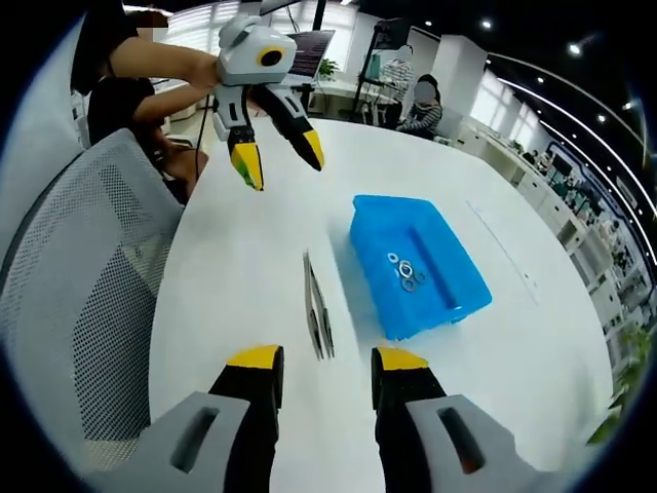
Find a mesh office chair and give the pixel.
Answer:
(92, 298)

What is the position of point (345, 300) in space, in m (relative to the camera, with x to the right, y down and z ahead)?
(0.016, 0.049, 0.214)

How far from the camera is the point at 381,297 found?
0.201 m

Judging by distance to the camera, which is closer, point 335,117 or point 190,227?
point 190,227

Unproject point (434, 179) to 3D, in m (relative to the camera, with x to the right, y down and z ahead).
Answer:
(0.260, -0.177, 0.470)

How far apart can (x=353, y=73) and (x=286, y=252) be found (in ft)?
14.682

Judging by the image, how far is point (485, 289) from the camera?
0.611 feet

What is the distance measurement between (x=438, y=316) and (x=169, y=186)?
841 mm

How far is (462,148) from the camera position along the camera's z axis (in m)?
2.583

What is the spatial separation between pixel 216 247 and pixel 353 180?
261 mm

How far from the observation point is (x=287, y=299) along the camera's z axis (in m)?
0.203

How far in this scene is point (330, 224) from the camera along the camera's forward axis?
28.6 cm

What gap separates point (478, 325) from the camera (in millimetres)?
216

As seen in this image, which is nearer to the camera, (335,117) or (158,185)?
(158,185)

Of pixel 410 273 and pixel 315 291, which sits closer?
pixel 315 291

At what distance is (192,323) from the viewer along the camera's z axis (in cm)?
16.5

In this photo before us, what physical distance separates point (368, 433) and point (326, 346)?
0.089m

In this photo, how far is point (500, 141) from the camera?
3291mm
